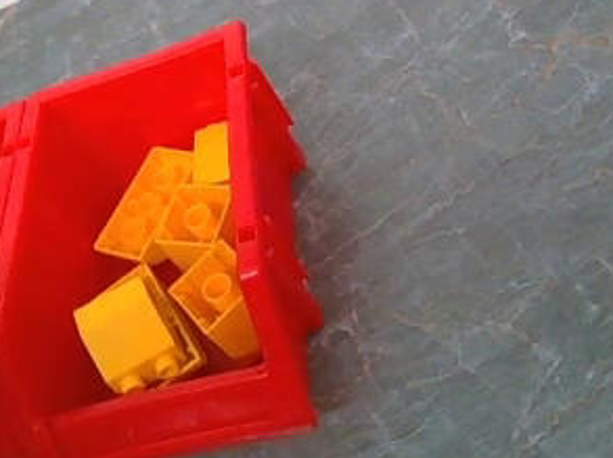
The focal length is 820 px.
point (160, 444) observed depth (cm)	32.9
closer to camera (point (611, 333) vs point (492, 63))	point (611, 333)
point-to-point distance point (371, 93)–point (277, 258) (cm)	14.8
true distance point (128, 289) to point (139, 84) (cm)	10.2
